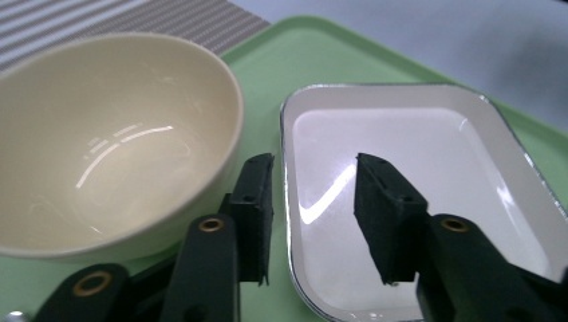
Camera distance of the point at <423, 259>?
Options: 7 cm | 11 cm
7 cm
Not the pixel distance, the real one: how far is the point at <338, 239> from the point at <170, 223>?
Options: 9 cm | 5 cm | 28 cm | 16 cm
9 cm
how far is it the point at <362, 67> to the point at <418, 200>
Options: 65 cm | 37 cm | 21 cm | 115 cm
21 cm
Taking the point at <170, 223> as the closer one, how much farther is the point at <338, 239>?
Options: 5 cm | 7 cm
5 cm
